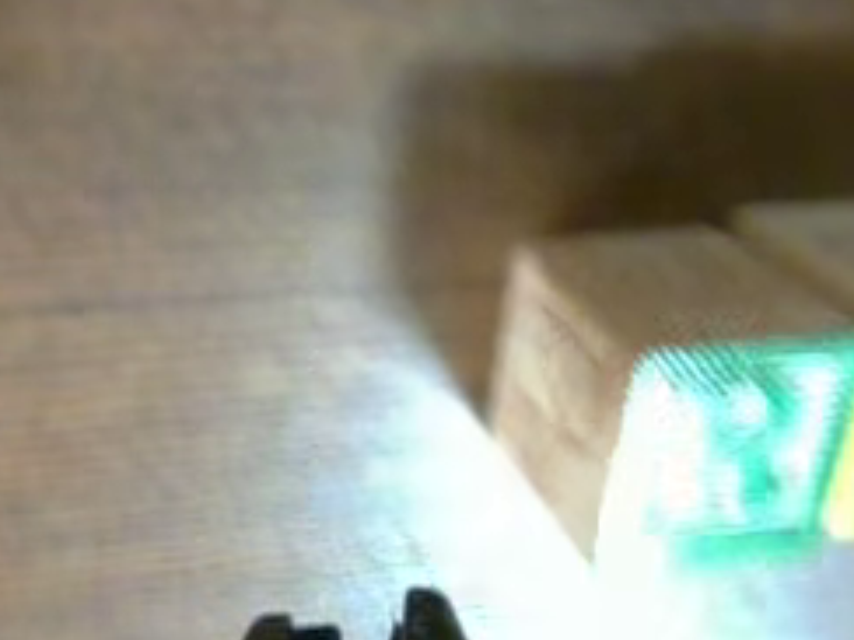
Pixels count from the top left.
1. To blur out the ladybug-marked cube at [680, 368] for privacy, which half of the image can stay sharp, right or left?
Left.
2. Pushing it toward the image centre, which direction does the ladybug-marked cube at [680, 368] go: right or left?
Left.
